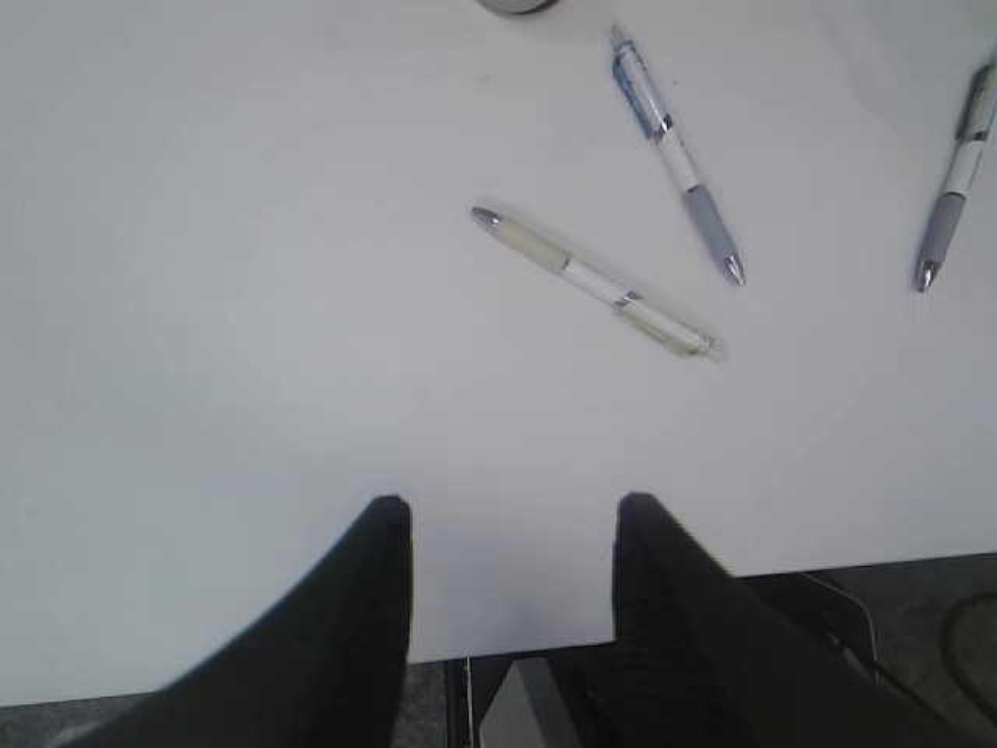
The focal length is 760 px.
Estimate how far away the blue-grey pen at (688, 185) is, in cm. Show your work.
True span ≈ 14.3 cm
Edges: (612, 38), (739, 283)
Apparent span = √((739 - 612)² + (283 - 38)²) = 276 px
Depth = focal length · true span / apparent span = 760 · 14.3 / 276 = 39.4 cm
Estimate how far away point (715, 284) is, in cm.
39.4
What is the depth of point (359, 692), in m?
0.085
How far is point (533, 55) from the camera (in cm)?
39.5
